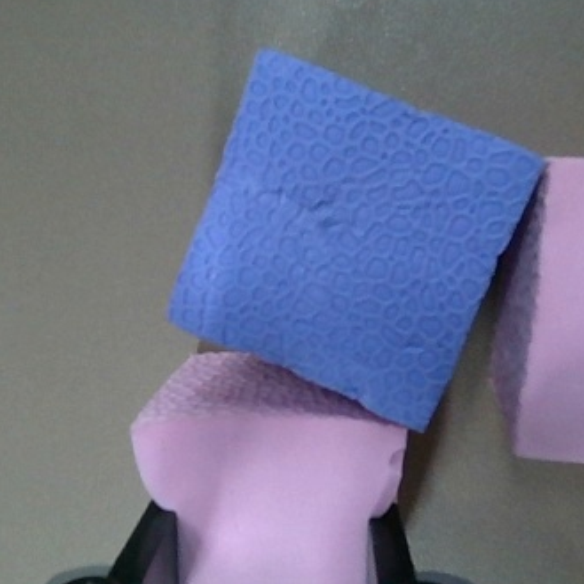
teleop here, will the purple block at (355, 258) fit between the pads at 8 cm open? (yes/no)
yes
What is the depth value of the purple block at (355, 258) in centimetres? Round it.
14 cm
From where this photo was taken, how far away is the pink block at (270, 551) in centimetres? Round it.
14 cm
